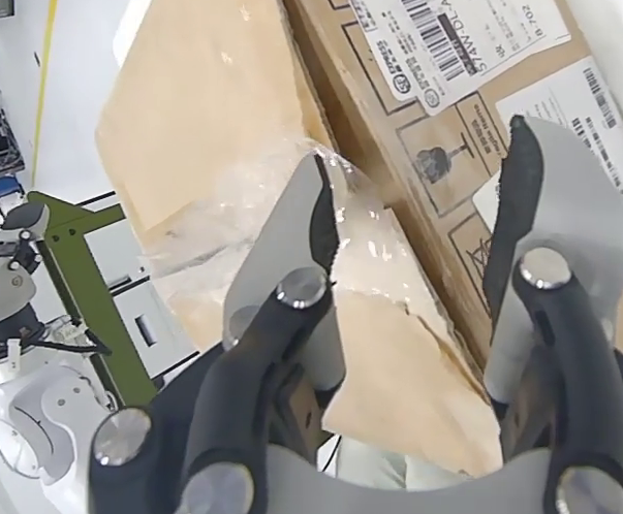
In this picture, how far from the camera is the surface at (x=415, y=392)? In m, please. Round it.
0.20
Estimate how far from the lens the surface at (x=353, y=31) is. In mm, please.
155
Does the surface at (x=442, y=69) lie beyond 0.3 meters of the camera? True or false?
false
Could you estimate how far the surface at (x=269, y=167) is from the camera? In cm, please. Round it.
18
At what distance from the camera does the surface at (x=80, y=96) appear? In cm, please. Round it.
356
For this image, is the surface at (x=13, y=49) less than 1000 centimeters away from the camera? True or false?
true
